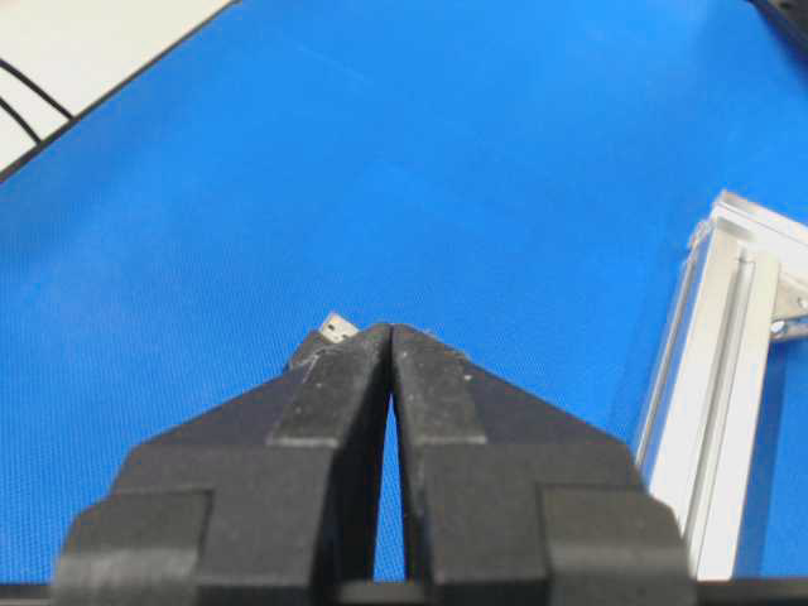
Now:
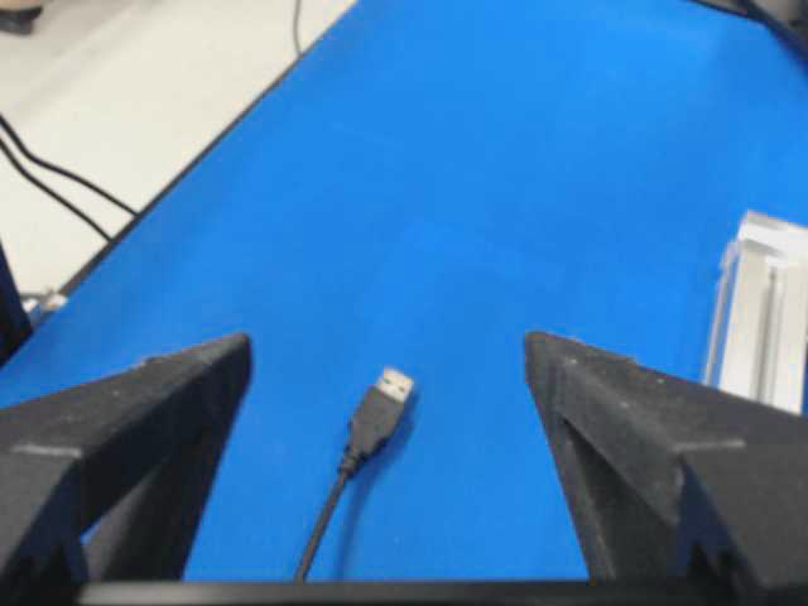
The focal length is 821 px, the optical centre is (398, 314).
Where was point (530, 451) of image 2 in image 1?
hidden
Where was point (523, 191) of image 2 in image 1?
[494, 145]
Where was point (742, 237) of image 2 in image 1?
[715, 216]
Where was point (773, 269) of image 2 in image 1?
[743, 251]
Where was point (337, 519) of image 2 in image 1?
hidden
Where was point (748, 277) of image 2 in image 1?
[717, 257]
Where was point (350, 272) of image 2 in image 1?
[302, 208]
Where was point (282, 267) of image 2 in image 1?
[229, 195]
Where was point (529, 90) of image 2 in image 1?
[510, 42]
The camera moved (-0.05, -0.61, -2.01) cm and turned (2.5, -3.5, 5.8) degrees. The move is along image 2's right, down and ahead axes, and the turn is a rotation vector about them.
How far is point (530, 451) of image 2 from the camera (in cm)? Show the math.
In image 1: hidden, so can't triangulate
Depth ≈ 28.3 cm
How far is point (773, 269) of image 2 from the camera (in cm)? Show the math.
In image 1: (743, 251)
Lens distortion: small
With the camera's turn undone = (743, 251) rotated by (-2.5, 3.5, -5.8) degrees = (796, 248)
Shift in x = 796 - 773 = 23 px
Pixels from centre = 796 - 398 = 398 px
Depth = (focal length × move right - pixels from centre × move ahead) / shift = (821 × (-0.05) - 398 × (-2.01)) / 23 = (-41.05 - (-799.98)) / 23 = 758.93 / 23 = 33.0 cm
